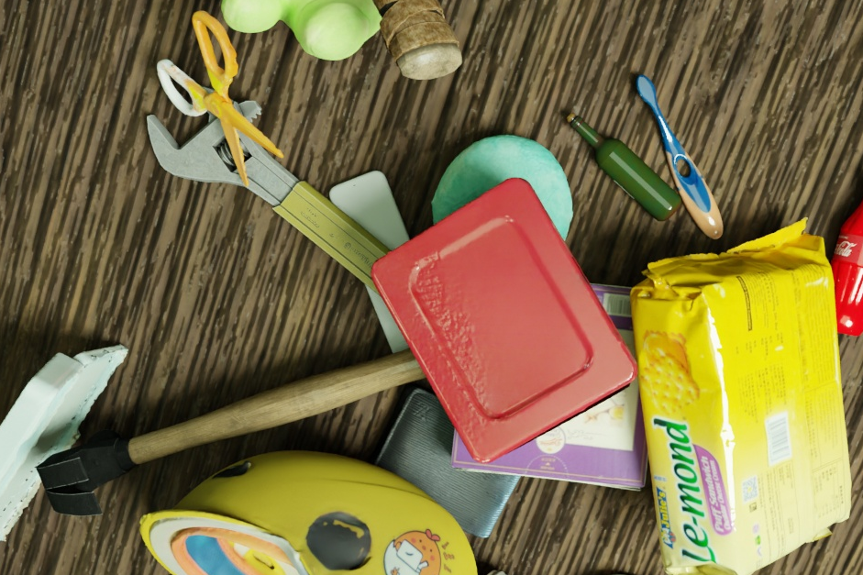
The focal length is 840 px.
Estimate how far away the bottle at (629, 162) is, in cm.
62.4
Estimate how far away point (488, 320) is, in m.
0.520
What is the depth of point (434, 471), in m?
0.650
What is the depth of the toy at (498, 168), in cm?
62.7
